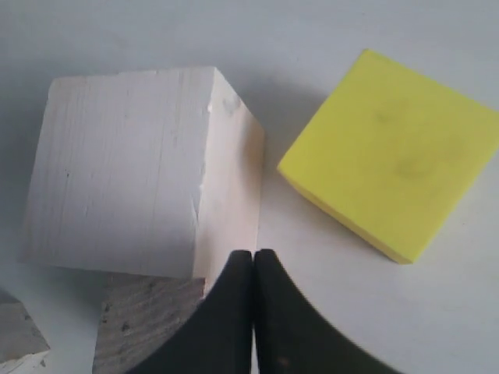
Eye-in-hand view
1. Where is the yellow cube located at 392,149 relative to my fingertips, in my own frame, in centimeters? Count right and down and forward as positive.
5.2, -3.1, 3.5
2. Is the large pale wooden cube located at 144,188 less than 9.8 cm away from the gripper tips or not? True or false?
true
